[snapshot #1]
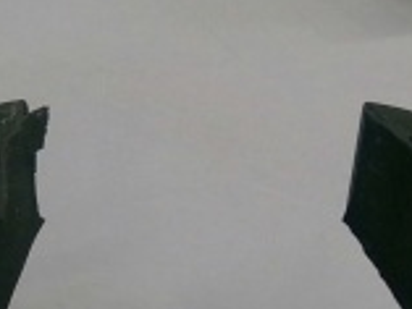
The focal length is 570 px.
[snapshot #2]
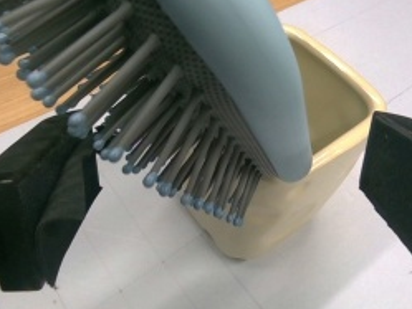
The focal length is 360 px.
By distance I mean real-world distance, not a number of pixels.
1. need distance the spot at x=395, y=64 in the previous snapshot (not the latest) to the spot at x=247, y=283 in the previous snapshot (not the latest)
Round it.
Approx. 7 inches
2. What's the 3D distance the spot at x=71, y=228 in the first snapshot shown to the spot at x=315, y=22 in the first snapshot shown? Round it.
Approx. 8 inches
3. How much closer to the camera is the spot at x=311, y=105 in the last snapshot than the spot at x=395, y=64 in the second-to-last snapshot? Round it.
4 inches
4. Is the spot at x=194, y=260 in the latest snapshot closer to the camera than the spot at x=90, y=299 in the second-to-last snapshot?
No
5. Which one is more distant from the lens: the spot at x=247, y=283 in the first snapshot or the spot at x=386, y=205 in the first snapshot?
The spot at x=247, y=283 in the first snapshot
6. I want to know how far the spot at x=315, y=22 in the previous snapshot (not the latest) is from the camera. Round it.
Approx. 12 inches
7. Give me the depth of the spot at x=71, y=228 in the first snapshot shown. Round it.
Approx. 7 inches
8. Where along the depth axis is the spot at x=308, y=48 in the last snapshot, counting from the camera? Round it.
Approx. 7 inches
